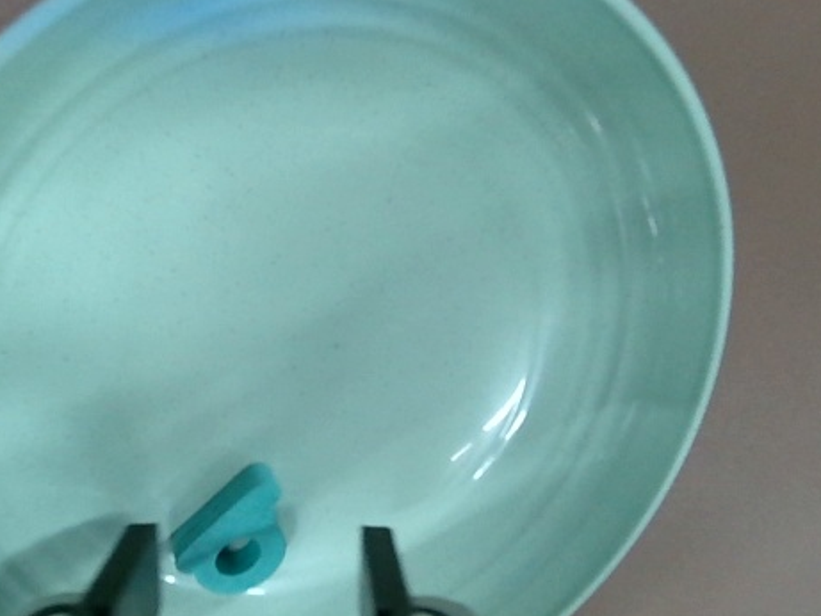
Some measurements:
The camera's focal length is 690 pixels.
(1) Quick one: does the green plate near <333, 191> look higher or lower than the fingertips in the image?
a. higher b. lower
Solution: a
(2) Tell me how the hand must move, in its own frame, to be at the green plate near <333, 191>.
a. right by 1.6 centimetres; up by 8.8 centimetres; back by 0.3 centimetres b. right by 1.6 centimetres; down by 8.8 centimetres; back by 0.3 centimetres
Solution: a
